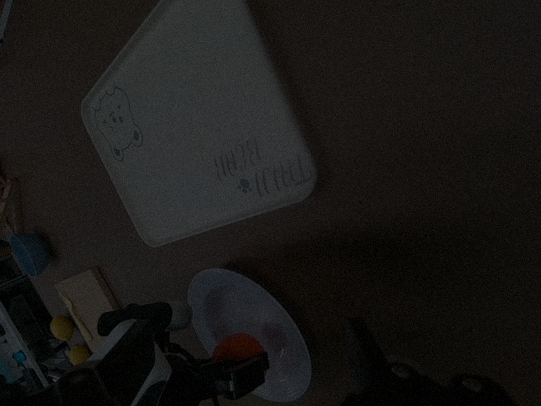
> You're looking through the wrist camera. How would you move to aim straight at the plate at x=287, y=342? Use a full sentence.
The sideways and vertical offset from the gripper's axis to the plate at x=287, y=342 is 33 millimeters to the right and 154 millimeters down.
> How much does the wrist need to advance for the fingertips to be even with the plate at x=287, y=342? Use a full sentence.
For the fingertips to be even with the plate at x=287, y=342, the arm must advance 252 millimeters.
